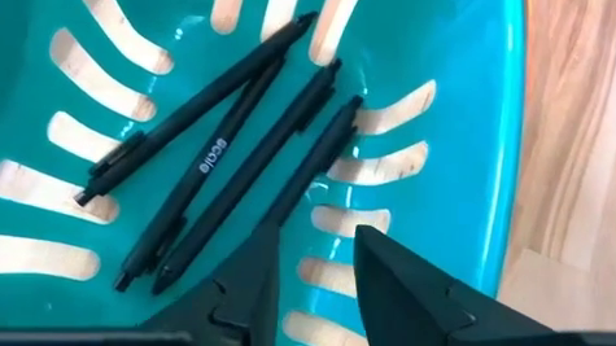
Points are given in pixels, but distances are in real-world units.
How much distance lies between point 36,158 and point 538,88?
0.259m

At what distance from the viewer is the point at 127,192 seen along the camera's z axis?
19.5 centimetres

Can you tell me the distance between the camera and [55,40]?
0.151 m

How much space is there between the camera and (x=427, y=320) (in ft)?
0.208

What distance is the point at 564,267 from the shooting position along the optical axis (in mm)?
229

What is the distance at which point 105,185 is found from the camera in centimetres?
18.6

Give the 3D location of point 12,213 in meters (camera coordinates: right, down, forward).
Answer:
(-0.108, 0.015, 0.147)

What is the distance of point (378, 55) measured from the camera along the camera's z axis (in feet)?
0.648

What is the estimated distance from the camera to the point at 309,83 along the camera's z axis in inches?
8.56

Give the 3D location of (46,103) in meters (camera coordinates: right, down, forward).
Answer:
(-0.100, -0.027, 0.155)

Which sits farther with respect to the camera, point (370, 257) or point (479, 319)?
point (370, 257)

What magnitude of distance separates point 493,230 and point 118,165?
158 mm

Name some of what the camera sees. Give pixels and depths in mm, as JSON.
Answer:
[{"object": "teal basket", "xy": [450, 16], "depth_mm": 153}]

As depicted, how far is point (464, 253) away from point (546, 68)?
0.609ft

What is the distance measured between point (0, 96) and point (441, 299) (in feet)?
0.477

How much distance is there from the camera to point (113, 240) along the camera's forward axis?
18.8 centimetres

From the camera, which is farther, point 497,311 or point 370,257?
point 370,257

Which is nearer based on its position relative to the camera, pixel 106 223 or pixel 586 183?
pixel 106 223
